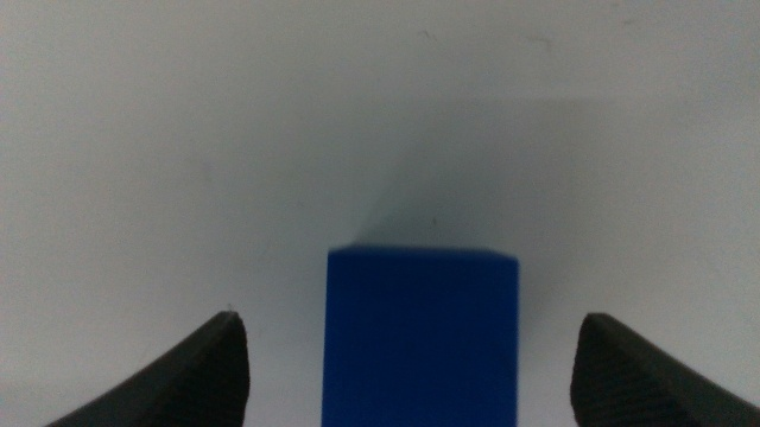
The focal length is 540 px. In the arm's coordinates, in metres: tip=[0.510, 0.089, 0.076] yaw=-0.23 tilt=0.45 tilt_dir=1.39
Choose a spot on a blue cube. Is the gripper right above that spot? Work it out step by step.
Blue cube: at (423, 336)
Where the gripper would land: (404, 351)
Offset right in the picture ≈ 0.005 m
Offset up in the picture ≈ 0.004 m
Picture right, in the arm's axes = (cos(yaw), sin(yaw)) = (cos(-0.23), sin(-0.23)) = (0.974, -0.228)
Picture up, in the arm's axes = (-sin(yaw), cos(yaw)) = (0.228, 0.974)
Move = offset right · picture right + offset up · picture up = 0.005 · (0.974, -0.228) + 0.004 · (0.228, 0.974) = (0.006, 0.003) m
Target = tip + move = (0.510, 0.089) + (0.006, 0.003) = (0.516, 0.092) m
Length of the move = √(0.006² + 0.003²) = 0.007 m
Lined up (within 0.02 m)? 0.007 < 0.02, so yes
